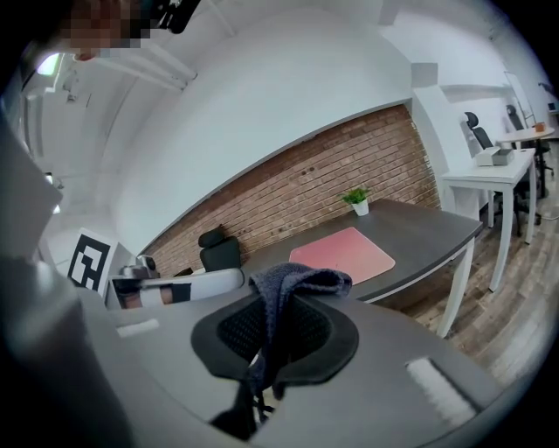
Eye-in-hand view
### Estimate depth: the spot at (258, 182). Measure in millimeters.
About 1124 mm

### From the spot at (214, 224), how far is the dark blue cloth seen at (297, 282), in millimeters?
About 1420 mm

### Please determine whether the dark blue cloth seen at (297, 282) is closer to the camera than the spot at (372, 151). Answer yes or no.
Yes

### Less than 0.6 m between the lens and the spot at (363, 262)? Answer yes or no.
Yes

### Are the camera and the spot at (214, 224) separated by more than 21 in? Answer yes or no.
Yes

